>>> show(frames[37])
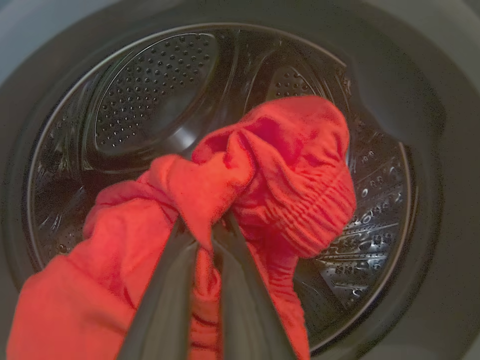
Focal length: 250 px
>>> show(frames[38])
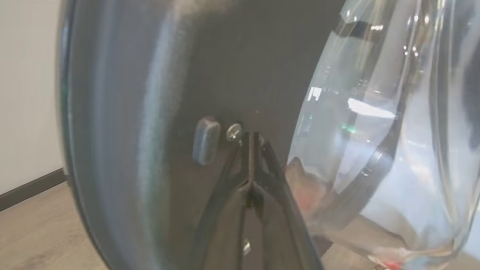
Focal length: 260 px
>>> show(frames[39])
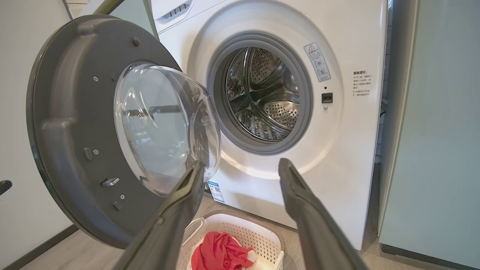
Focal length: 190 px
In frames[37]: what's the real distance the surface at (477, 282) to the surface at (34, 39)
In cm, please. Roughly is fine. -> 23
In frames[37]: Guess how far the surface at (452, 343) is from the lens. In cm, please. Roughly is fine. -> 15
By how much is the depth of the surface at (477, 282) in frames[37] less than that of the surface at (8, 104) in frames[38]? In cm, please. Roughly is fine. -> 54
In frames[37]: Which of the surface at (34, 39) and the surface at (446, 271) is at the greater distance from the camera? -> surface at (446, 271)
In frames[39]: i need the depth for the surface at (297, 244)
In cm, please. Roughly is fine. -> 61
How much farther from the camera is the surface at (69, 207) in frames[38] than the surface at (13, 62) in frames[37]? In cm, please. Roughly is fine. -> 67
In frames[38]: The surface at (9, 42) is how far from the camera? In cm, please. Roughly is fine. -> 62
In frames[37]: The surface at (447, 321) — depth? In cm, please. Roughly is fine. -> 15
